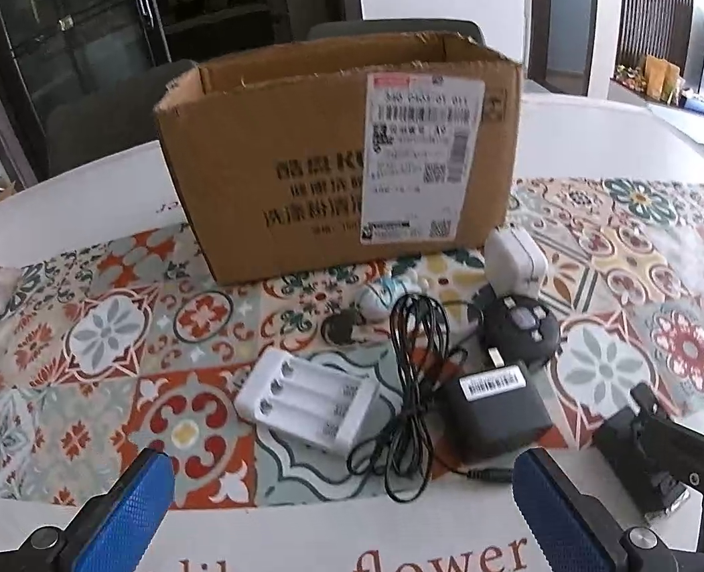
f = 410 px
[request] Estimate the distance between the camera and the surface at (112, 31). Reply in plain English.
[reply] About 115.7 cm.
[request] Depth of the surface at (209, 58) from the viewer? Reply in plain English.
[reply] Around 280.8 cm.
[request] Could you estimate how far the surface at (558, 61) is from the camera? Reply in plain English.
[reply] Close to 302.7 cm.
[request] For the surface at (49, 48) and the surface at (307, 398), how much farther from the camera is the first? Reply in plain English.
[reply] by 87.3 cm
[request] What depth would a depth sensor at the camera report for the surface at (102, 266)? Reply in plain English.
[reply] About 37.0 cm.
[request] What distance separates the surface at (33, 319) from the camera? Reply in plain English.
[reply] It's 32.6 cm away.
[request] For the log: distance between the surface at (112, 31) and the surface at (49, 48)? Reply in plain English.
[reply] Estimated: 29.5 cm.
